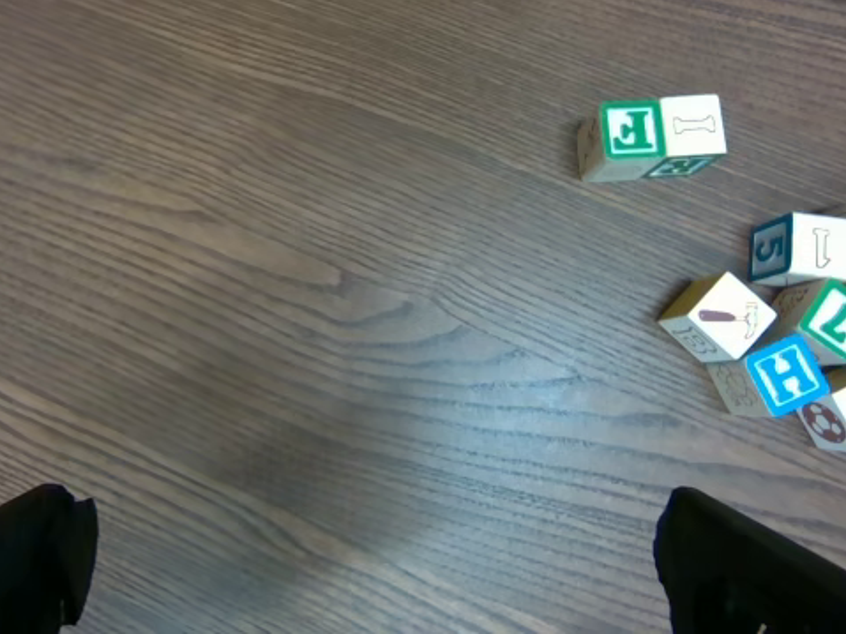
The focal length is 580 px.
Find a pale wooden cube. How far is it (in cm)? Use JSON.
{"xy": [717, 317], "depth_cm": 26.5}
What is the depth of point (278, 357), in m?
0.295
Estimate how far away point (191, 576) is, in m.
0.281
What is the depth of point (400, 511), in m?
0.284
